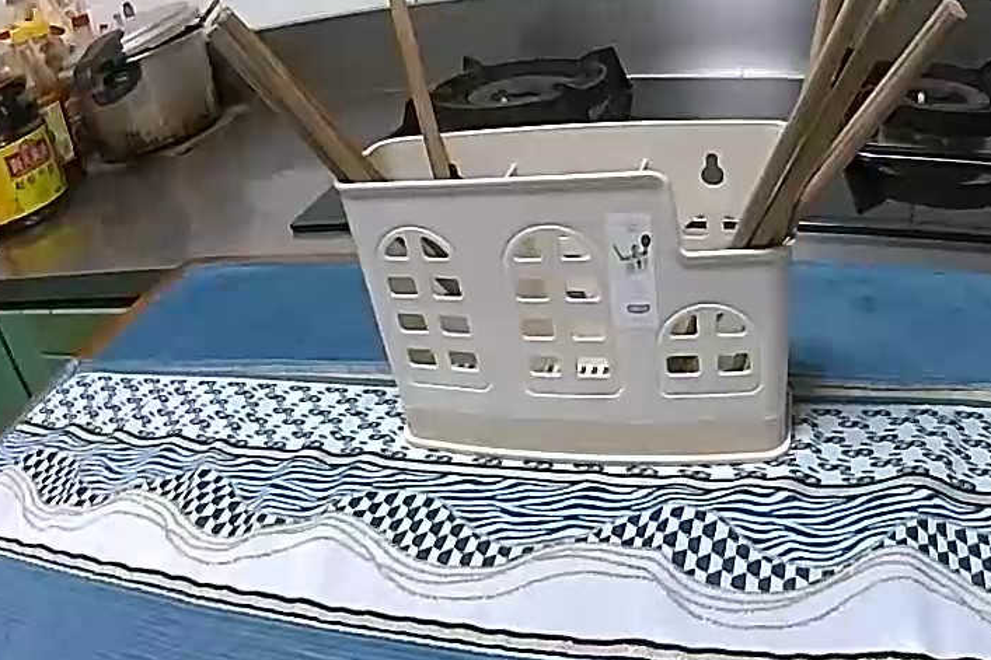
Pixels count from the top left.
Quick check: width of the basket? (in cm) Round it. Number only.
18

Which has the larger depth value, the basket or the black gas stove at pixel <972, 164>?
black gas stove

What is the direct line distance between the basket at pixel <543, 315> and the black gas stove at pixel <972, 164>? (in cm) Round it. Number only.
54

